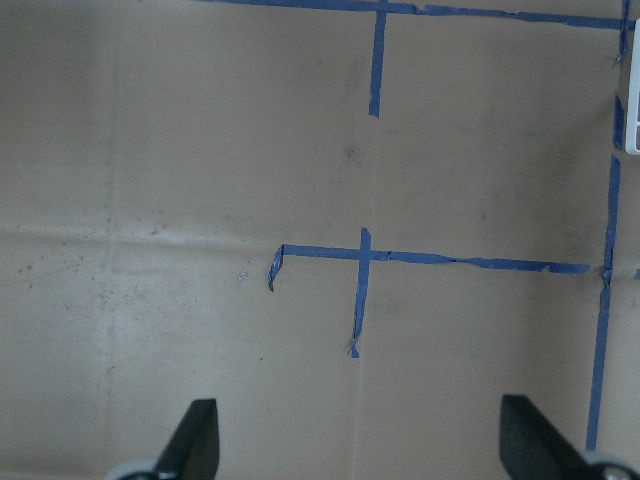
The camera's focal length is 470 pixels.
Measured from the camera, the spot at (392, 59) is 0.45 m away.
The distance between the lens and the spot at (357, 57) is 0.45 m.
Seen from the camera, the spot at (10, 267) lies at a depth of 0.46 m.
